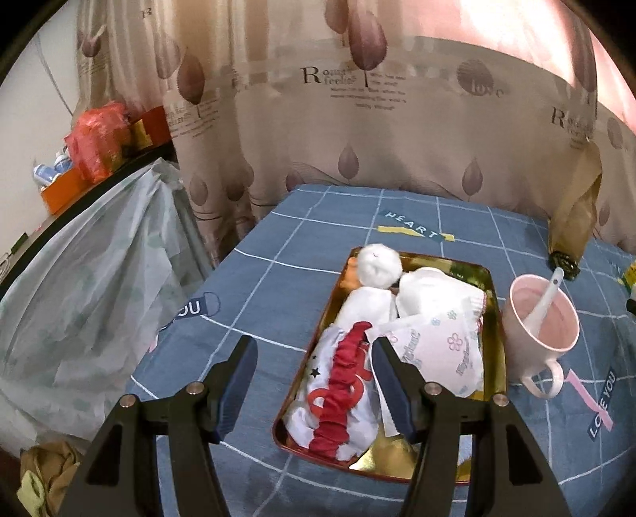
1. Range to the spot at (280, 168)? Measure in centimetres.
Approximately 57.2 centimetres
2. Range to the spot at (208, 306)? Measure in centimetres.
Approximately 30.4 centimetres
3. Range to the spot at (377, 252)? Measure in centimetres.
Approximately 22.4 centimetres
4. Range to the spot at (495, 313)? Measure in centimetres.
Approximately 19.4 centimetres
